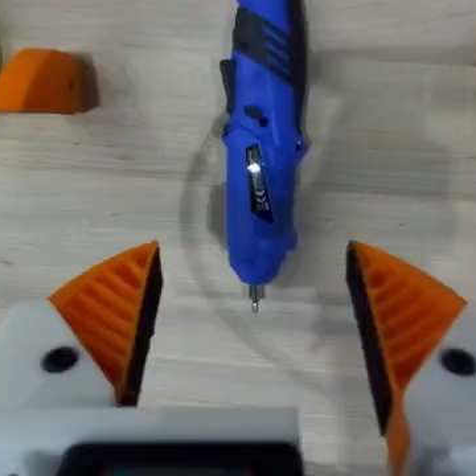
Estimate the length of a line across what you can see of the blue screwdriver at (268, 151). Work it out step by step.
Real size: about 5.1 cm
Opposite edges: (226, 152), (304, 151)
Apparent size = sqrt((304 - 226)^2 + (152 - 151)^2) = 78 px
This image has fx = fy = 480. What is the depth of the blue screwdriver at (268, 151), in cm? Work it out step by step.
Distance = focal length * real size / apparent size = 480 * 5.1 / 78 = 31.4 cm
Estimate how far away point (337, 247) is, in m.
0.360
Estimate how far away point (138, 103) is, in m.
0.346
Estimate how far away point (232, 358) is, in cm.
38.7
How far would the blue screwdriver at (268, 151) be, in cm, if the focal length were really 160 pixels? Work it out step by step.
Distance = focal length * real size / apparent size = 160 * 5.1 / 78 = 10.5 cm
